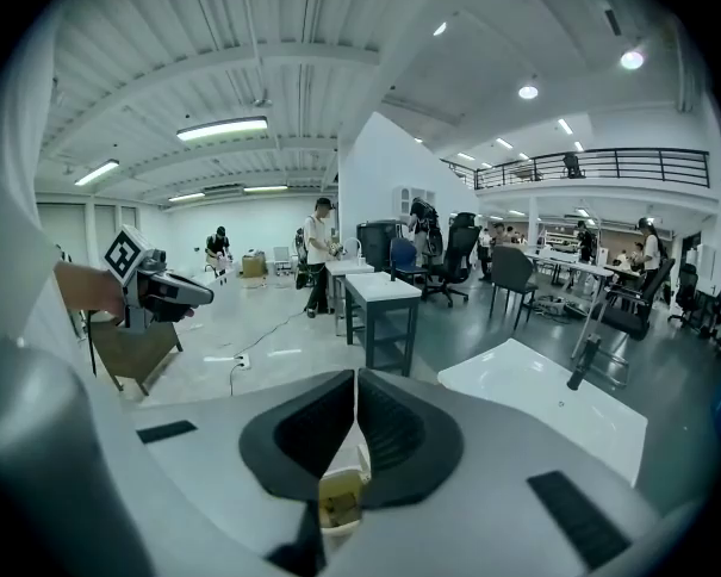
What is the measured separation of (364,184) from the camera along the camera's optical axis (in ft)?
10.325

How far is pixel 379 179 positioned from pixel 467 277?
2.534 metres

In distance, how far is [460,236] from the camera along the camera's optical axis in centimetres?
184.9

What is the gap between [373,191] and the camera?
3262 millimetres

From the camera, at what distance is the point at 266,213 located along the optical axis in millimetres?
4743

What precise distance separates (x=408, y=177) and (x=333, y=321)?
3336 mm

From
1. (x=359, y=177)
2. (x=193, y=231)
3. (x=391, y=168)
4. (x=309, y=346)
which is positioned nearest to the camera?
(x=309, y=346)

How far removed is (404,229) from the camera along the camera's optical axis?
2593 millimetres

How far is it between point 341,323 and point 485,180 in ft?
20.888

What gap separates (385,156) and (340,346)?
3.617 metres

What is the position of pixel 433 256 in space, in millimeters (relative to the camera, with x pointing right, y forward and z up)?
(925, 2188, 400)

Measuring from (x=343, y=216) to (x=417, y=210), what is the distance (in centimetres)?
115.4

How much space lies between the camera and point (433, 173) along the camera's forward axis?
3667 mm

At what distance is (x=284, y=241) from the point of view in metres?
5.116

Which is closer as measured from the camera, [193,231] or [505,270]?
[505,270]

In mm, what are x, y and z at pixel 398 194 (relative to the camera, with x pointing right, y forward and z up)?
(792, 3443, 1935)

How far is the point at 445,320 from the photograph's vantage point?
1.802m

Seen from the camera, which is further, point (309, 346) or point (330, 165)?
point (330, 165)

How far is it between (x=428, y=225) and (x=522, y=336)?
1877 millimetres

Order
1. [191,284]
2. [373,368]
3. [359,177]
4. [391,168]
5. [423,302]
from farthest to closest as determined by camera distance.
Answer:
[391,168], [359,177], [423,302], [373,368], [191,284]

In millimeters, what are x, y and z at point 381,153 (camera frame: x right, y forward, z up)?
(438, 3120, 2729)

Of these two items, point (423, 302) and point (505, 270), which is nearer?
point (505, 270)

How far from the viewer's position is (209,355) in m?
1.570
